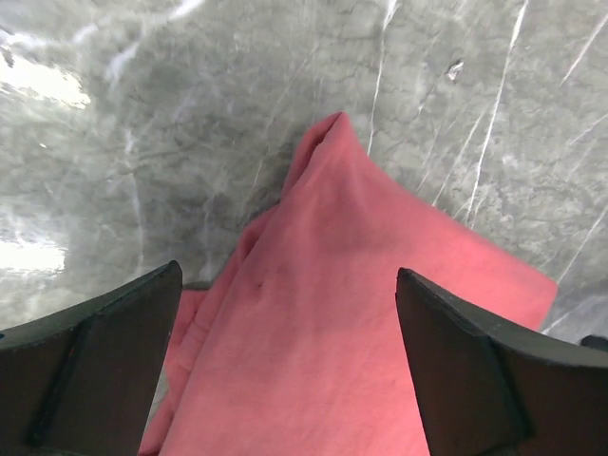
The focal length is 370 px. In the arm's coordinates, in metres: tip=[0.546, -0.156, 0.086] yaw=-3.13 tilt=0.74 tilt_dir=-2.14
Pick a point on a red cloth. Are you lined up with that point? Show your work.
Red cloth: at (286, 365)
Where the gripper would land if lowered straight down: (262, 252)
Gap right in the image: about 0.012 m
Gap up in the image: about -0.066 m
Image right, in the arm's axes = (cos(yaw), sin(yaw)) = (cos(-3.13), sin(-3.13)) = (-1.000, -0.012)
Image up, in the arm's axes = (-sin(yaw), cos(yaw)) = (0.012, -1.000)
Move = gap right * image right + gap up * image up = 0.012 * (-1.000, -0.012) + (-0.066) * (0.012, -1.000) = (-0.013, 0.066) m
Goal = tip + move = (0.546, -0.156) + (-0.013, 0.066) = (0.533, -0.090) m
Length of the move = sqrt((-0.013)^2 + 0.066^2) = 0.067 m
Lined up (within 0.02 m)? 0.067 >= 0.02, so no
